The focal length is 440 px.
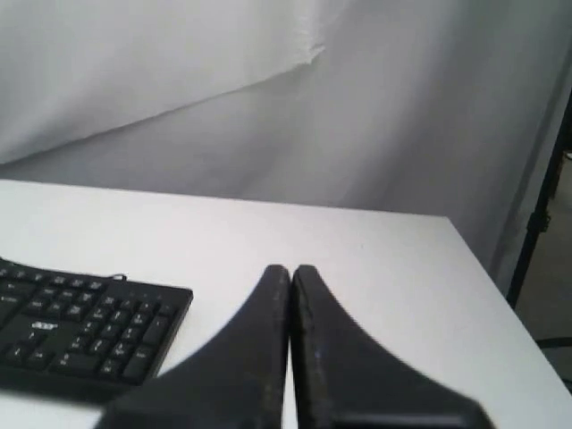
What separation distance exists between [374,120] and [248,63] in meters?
0.280

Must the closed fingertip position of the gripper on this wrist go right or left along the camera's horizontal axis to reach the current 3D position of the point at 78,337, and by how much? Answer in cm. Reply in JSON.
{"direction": "left", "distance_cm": 18.4}

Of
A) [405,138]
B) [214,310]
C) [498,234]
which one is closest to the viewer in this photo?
[214,310]

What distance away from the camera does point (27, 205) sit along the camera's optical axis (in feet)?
2.126

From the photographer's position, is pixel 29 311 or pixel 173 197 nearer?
pixel 29 311

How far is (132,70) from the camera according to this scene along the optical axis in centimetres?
83.6

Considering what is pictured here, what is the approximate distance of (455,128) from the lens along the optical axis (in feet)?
3.042

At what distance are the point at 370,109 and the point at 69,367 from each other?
72.0cm

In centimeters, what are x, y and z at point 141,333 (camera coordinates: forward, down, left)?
(40.4, 12.5, 13.1)

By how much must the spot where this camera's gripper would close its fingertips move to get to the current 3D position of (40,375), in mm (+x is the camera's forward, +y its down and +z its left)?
(235, 109, 197)

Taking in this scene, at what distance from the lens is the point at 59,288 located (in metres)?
0.451

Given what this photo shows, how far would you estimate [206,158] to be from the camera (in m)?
0.928

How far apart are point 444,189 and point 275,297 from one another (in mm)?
955

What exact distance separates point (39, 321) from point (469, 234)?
0.910 meters

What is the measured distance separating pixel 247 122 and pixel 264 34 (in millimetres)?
174

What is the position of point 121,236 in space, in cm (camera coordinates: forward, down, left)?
(59.6, 5.3, 22.2)

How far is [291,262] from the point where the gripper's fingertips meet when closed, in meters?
0.460

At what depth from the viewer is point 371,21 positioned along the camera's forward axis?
0.836 metres

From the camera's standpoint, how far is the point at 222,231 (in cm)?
63.3

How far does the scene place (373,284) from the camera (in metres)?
0.549

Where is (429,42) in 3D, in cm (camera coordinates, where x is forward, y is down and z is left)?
(85.7, -29.9, -27.8)

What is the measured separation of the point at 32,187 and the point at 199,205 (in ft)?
0.868

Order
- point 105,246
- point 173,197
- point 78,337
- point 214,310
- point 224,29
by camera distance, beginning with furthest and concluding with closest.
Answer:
point 224,29, point 173,197, point 105,246, point 214,310, point 78,337

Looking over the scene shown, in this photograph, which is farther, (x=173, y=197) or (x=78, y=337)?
(x=173, y=197)

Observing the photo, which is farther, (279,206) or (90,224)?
(279,206)

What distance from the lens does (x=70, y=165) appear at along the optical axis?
915mm

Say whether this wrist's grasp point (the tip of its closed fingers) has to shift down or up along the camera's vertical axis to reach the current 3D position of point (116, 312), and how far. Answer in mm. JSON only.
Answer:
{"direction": "down", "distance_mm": 77}
